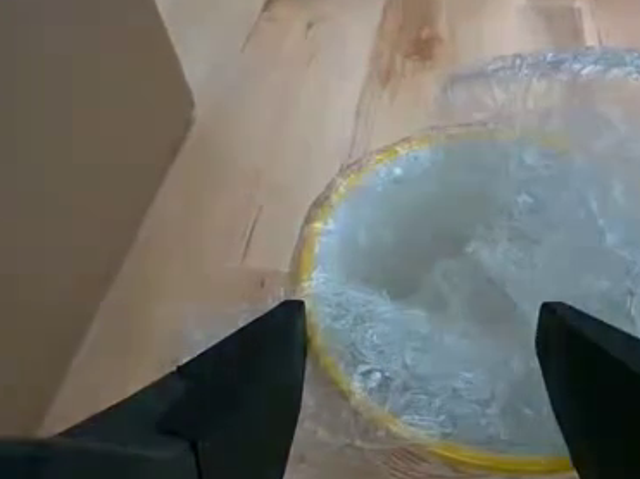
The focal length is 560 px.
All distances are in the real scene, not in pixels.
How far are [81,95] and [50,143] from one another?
2.6cm

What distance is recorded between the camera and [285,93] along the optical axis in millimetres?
313

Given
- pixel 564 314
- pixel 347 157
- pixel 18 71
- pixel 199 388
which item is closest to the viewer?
pixel 199 388

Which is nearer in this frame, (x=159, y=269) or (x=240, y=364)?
(x=240, y=364)

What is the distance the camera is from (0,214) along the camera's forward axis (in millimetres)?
193

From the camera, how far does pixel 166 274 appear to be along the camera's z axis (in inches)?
9.70

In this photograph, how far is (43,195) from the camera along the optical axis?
0.212 m

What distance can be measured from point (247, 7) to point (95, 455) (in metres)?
0.377

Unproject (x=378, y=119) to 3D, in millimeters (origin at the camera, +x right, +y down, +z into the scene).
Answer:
(31, -62, 288)

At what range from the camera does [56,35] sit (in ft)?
0.697

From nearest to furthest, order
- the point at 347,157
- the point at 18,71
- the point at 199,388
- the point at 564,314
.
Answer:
the point at 199,388, the point at 564,314, the point at 18,71, the point at 347,157

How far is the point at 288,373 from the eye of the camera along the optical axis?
92mm

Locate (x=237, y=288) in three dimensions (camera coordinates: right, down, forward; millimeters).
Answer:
(-33, 20, 236)

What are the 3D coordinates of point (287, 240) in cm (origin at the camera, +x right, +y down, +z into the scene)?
(-1.4, 0.0, 24.8)

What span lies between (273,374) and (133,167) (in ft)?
0.668

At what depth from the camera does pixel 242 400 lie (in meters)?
0.071

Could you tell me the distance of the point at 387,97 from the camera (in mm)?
298

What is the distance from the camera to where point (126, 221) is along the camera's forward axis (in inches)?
10.19

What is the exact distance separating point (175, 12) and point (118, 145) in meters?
0.174

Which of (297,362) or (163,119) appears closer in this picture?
(297,362)

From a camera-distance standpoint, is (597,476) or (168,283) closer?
(597,476)

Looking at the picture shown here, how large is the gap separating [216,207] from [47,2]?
104 millimetres

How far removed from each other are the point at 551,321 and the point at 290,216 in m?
0.168
